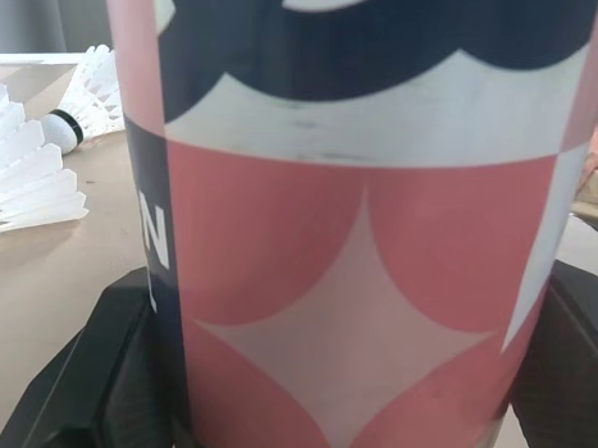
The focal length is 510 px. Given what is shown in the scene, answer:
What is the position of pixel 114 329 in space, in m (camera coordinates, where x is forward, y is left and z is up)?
(0.065, 0.024, -0.014)

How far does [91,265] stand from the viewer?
20.4 cm

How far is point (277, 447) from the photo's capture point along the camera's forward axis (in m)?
0.059

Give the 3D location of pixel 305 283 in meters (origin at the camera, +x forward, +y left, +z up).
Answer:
(0.053, -0.001, -0.006)

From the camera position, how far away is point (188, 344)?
60 millimetres

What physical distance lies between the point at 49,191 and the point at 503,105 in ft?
0.690

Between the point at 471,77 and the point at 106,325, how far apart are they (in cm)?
5.3

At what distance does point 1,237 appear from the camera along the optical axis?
222mm

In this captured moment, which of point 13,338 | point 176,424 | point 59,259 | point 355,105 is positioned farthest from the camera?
point 59,259

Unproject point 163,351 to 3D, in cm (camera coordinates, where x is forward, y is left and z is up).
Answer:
(6.7, 1.8, -1.7)

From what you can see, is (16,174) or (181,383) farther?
(16,174)

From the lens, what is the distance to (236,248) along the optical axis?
0.177 ft

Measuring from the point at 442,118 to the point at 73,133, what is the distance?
1.018 feet

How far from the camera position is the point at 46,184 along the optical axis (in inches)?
8.47

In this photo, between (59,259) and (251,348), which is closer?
(251,348)

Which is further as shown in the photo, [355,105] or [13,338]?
[13,338]

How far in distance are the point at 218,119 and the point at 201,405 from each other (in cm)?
3.6

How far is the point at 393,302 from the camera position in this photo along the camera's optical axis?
5.3cm

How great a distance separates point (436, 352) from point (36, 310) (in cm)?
16.3

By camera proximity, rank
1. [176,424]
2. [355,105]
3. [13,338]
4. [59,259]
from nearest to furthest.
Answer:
1. [355,105]
2. [176,424]
3. [13,338]
4. [59,259]

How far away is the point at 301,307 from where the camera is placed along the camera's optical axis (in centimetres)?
5.3

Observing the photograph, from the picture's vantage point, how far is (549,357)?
0.070 m

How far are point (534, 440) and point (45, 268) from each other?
0.188 meters
